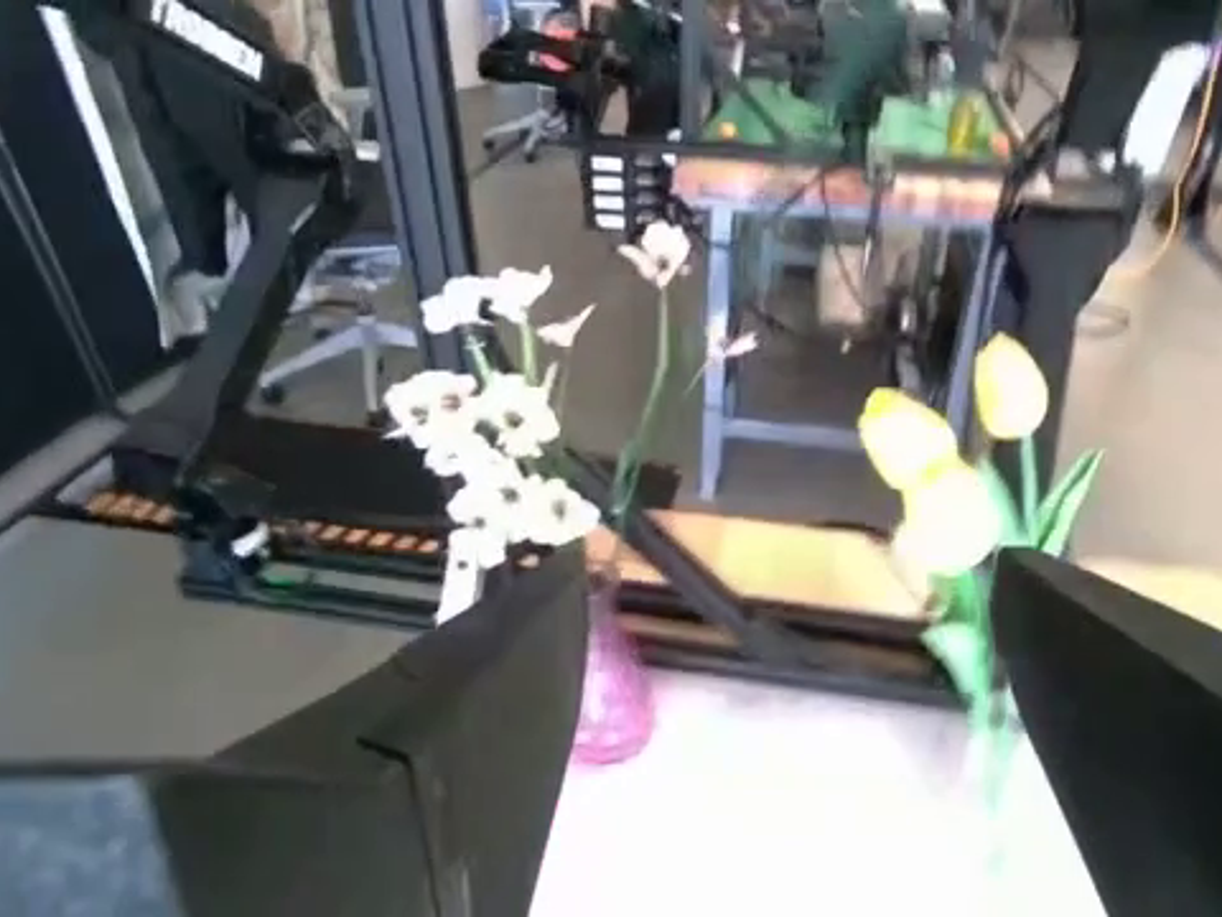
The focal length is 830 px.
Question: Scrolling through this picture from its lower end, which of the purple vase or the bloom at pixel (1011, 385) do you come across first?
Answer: the purple vase

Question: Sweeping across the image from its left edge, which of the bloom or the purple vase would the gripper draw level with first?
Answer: the purple vase

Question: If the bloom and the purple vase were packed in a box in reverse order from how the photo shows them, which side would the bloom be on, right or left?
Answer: left

